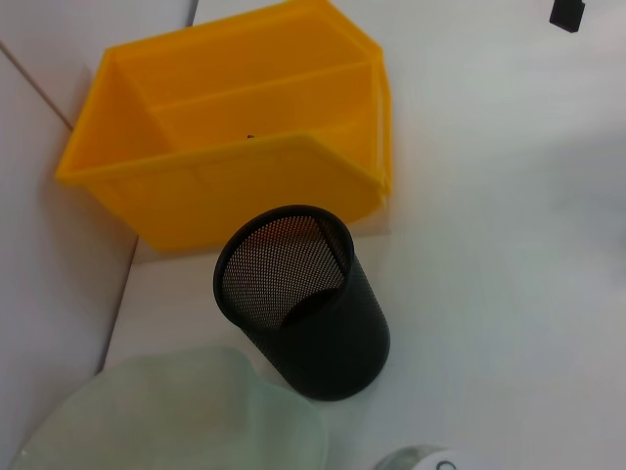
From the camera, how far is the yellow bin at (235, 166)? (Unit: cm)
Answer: I'd say 39.2 cm.
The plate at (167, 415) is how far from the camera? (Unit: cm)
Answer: I'd say 39.0 cm.
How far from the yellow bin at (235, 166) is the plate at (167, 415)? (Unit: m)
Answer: approx 0.168 m
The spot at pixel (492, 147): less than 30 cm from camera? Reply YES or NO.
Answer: NO.
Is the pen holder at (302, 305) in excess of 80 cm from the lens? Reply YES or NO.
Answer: NO.
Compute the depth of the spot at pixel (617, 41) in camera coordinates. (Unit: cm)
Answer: 47.7 cm from the camera.
